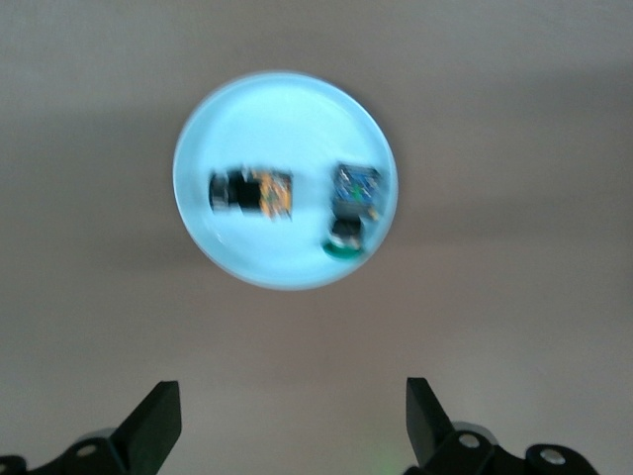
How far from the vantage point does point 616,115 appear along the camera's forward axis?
0.31 metres

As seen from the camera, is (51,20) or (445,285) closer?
(51,20)

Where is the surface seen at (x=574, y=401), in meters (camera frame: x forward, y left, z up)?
(0.450, -0.301, -0.189)

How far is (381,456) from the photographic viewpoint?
489mm

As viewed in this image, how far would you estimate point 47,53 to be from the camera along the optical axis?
11.48 inches

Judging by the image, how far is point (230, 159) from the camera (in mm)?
325

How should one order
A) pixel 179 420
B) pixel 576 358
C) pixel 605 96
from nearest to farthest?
1. pixel 179 420
2. pixel 605 96
3. pixel 576 358

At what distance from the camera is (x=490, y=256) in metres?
0.37

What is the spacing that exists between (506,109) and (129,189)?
329mm

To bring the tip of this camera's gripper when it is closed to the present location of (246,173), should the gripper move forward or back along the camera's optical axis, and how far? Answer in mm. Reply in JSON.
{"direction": "forward", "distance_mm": 153}

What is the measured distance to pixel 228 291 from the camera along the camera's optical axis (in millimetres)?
383

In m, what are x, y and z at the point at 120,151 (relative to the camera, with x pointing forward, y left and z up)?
(0.323, 0.169, 0.076)

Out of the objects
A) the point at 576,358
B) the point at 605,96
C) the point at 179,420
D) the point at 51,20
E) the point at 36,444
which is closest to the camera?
the point at 179,420

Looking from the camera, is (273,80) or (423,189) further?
(423,189)

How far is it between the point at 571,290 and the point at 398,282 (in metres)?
0.18

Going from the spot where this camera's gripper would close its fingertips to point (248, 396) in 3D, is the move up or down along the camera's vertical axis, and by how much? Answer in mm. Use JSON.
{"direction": "down", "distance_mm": 117}

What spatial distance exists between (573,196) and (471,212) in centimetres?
9.2

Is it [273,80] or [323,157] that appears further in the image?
[323,157]

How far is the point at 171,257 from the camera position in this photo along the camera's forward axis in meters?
0.37

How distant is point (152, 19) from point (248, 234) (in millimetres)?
183

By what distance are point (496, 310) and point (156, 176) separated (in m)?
0.35

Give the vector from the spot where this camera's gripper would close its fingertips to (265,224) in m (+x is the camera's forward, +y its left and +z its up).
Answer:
(0.185, 0.039, 0.078)

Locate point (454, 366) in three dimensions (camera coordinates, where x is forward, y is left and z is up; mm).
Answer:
(426, -151, -140)

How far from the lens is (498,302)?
390 millimetres

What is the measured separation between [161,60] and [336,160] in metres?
0.16

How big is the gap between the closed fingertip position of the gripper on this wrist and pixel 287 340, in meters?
0.25

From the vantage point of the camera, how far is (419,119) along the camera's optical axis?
1.032ft
